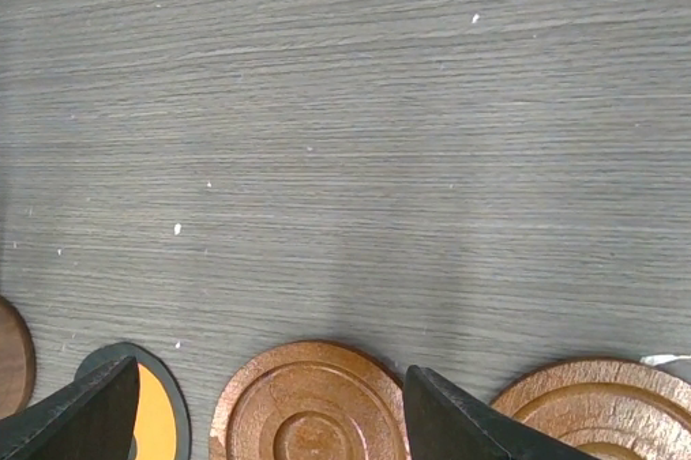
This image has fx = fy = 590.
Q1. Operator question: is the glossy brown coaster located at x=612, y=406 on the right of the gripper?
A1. yes

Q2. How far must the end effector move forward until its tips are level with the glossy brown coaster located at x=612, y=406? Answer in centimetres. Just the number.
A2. 3.6

